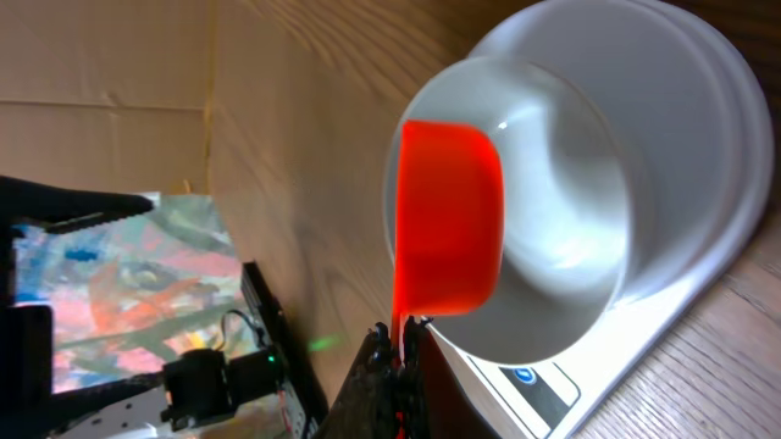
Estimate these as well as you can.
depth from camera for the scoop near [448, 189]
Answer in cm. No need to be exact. Approximately 11 centimetres
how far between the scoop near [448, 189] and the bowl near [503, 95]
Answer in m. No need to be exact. Approximately 0.09 metres
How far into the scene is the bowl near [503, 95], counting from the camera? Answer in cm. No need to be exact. Approximately 17 centimetres
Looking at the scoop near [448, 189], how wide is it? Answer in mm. Approximately 29 millimetres
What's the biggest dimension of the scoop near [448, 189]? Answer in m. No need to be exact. Approximately 0.05 metres
